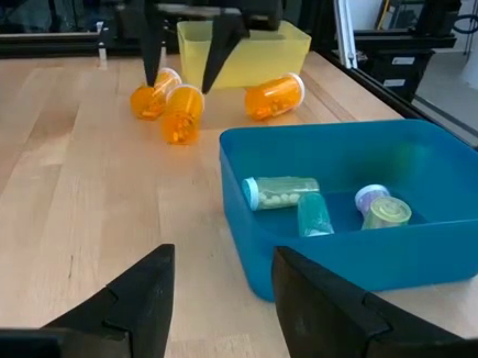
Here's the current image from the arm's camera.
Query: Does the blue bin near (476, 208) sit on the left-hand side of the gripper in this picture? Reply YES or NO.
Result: NO
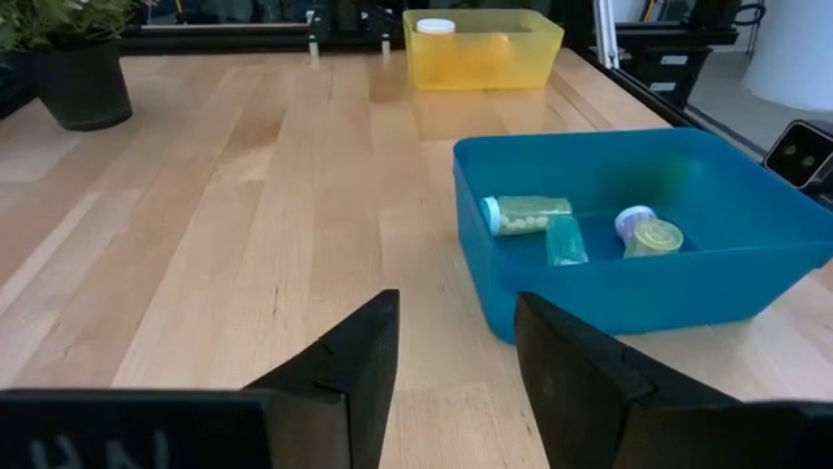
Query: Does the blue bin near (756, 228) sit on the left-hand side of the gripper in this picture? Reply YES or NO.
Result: NO
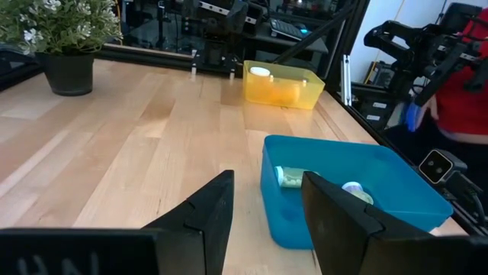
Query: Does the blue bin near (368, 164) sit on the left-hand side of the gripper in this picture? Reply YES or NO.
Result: NO
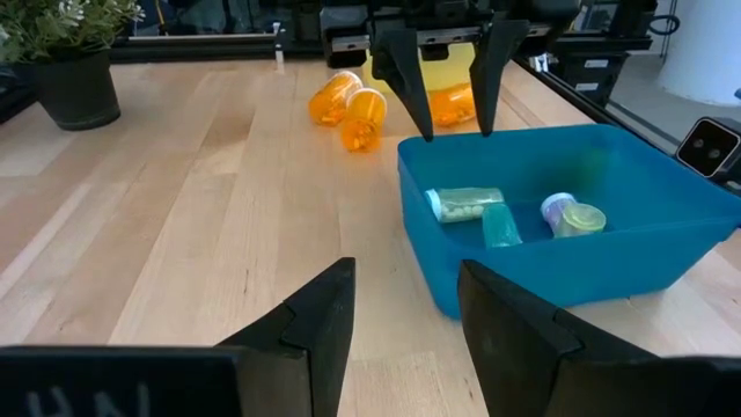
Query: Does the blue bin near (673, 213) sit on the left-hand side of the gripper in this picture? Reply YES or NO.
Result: NO
